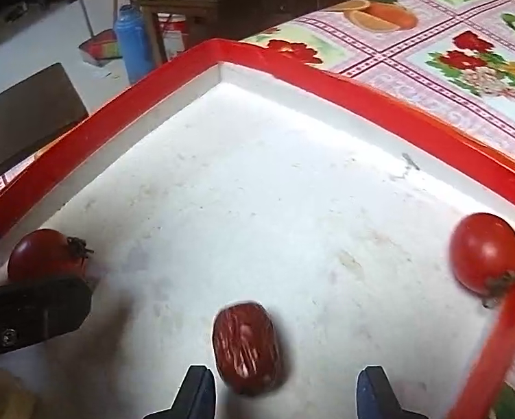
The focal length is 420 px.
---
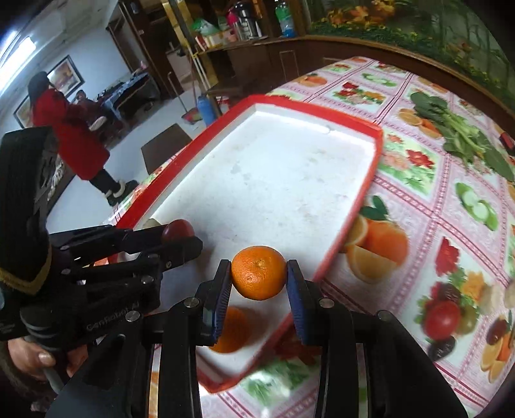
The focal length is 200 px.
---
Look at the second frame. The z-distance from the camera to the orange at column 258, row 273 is ten centimetres.
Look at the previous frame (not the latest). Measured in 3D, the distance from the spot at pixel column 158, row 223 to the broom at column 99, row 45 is two hundred twelve centimetres.
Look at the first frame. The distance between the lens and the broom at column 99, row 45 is one hundred ninety-six centimetres.
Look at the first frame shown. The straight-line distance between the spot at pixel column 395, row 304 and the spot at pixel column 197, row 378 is eight centimetres.
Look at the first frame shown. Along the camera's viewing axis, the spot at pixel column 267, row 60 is twenty-two centimetres out.
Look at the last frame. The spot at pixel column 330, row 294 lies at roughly fourteen centimetres from the camera.
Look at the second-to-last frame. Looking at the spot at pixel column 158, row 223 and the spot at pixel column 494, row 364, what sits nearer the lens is the spot at pixel column 494, row 364.
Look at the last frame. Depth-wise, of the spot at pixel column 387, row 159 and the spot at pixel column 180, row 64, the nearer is the spot at pixel column 387, row 159.
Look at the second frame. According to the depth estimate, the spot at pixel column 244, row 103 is twenty-six centimetres from the camera.
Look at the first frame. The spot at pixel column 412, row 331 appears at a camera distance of fourteen centimetres.
